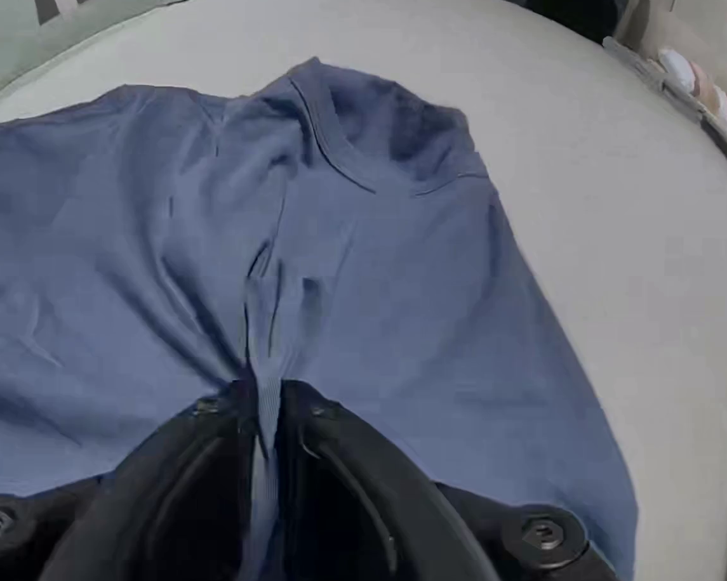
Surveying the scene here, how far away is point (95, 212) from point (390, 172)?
151mm

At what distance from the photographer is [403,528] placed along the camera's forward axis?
0.192ft

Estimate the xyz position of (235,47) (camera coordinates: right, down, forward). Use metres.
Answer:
(-0.110, -0.225, 0.266)

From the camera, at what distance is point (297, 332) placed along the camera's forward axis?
0.446 feet

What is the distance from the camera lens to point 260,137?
16.2 centimetres

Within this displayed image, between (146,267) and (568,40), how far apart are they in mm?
1065

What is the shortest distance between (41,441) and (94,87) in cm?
26.5

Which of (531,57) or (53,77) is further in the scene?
(531,57)

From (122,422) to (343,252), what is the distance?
0.114 meters

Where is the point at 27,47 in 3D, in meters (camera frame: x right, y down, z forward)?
(-0.280, -0.205, 0.161)

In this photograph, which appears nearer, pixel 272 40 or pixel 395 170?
pixel 395 170

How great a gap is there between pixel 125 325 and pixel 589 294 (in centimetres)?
23.7

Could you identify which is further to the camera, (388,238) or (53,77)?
(53,77)

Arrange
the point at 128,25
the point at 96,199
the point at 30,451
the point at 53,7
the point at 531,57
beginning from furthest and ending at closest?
the point at 531,57 > the point at 128,25 > the point at 53,7 > the point at 96,199 > the point at 30,451

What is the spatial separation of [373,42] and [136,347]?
372 mm

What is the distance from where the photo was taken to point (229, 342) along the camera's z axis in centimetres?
12.4

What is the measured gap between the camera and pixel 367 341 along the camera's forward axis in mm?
146

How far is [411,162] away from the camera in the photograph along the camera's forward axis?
0.637 ft

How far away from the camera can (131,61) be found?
0.740 ft

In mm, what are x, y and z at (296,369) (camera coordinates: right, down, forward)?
(-24, 29, 130)

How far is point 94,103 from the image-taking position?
0.167 metres

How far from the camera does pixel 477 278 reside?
6.84 inches

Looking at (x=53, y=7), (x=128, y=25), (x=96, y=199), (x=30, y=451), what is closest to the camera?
(x=30, y=451)
